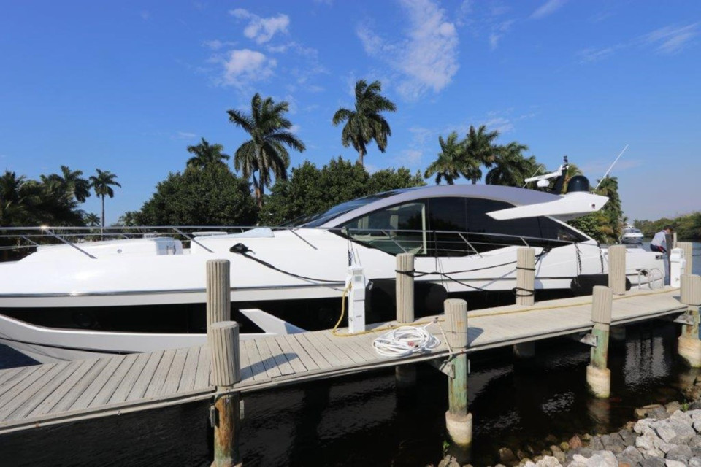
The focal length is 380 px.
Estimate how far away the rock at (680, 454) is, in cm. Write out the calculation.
Endpoints: (668, 450), (693, 456)
Real size ~ 26.6 cm
Size in the image = sqrt((693 - 668)**2 + (456 - 450)**2) = 26 px
Distance from the camera = focal length * real size / size in the image = 380 * 26.6 / 26 = 388.8 cm
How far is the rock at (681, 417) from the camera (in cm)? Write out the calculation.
Endpoints: (669, 417), (691, 420)
Real size ~ 28.2 cm
Size in the image = sqrt((691 - 669)**2 + (420 - 417)**2) = 22 px
Distance from the camera = focal length * real size / size in the image = 380 * 28.2 / 22 = 487.1 cm
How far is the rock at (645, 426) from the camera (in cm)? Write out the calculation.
Endpoints: (633, 428), (653, 428)
Real size ~ 23.8 cm
Size in the image = 653 - 633 = 20 px
Distance from the camera = focal length * real size / size in the image = 380 * 23.8 / 20 = 452.2 cm
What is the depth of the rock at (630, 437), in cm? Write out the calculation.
Endpoints: (616, 434), (643, 434)
Real size ~ 30.9 cm
Size in the image = 643 - 616 = 27 px
Distance from the camera = focal length * real size / size in the image = 380 * 30.9 / 27 = 434.9 cm
